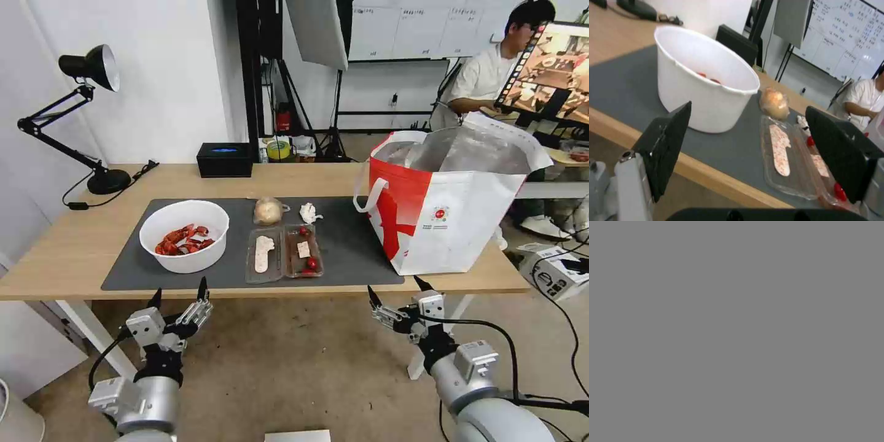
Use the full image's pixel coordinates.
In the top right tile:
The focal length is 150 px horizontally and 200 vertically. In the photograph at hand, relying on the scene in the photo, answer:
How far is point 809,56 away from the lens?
2830mm

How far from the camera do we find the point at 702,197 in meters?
1.082

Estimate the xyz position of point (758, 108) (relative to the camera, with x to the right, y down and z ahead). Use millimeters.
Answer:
(74, -8, 485)

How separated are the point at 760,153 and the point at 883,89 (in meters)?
2.434

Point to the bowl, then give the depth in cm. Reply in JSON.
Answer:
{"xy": [706, 80], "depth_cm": 22.8}

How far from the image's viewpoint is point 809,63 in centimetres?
289.5

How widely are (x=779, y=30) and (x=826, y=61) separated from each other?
4.738 ft

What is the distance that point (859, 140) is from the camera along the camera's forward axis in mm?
75

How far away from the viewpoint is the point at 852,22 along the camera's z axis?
8.066 ft

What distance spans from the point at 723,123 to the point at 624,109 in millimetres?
173

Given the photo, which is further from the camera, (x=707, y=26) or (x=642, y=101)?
(x=707, y=26)

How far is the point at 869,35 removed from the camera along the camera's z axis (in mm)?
2490

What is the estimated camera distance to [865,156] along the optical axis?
67mm

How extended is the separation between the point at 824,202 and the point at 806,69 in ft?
10.507

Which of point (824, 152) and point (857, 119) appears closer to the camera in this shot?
point (824, 152)

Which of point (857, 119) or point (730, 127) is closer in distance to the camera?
point (730, 127)

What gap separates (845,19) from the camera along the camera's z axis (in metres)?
2.458

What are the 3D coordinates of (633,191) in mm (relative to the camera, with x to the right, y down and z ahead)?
(-42, 25, 60)
